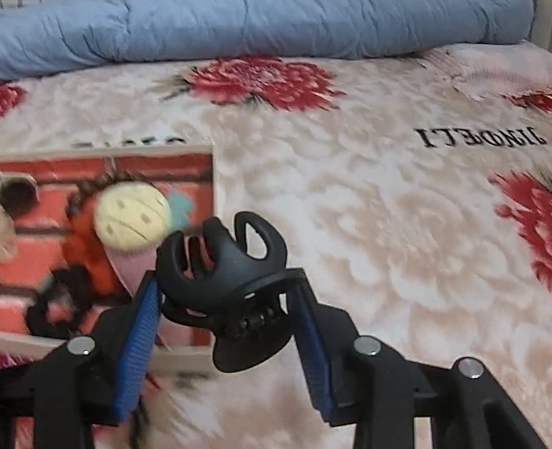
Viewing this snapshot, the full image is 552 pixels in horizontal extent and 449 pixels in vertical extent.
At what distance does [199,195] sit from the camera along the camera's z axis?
355 mm

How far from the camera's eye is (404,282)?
11.14 inches

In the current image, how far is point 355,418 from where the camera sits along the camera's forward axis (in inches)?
2.75

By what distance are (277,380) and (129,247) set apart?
0.433 feet

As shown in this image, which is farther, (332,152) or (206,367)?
(332,152)

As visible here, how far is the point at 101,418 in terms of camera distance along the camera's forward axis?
62 millimetres

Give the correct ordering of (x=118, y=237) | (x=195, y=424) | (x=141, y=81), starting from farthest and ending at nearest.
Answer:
1. (x=141, y=81)
2. (x=118, y=237)
3. (x=195, y=424)

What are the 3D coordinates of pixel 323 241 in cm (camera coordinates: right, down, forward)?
(4.1, 1.5, 31.1)

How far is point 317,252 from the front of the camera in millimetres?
301

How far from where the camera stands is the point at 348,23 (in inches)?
25.57

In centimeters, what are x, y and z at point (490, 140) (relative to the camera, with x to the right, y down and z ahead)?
(33.6, -11.6, 47.6)

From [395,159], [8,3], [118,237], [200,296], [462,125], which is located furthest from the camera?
[8,3]

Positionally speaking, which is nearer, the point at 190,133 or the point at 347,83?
the point at 190,133

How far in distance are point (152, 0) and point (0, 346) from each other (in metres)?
0.729

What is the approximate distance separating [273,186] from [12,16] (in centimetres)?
83.8

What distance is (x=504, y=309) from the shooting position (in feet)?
0.849

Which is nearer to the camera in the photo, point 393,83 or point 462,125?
point 462,125

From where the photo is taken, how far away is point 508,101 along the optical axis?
59.9cm

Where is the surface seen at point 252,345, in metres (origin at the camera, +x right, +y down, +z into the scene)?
(-0.007, 0.043, 0.123)

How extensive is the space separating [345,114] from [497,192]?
24.1 cm

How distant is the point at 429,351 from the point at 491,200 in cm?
22.2

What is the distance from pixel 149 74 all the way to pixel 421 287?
1.931 ft

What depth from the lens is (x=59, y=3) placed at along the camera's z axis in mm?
638
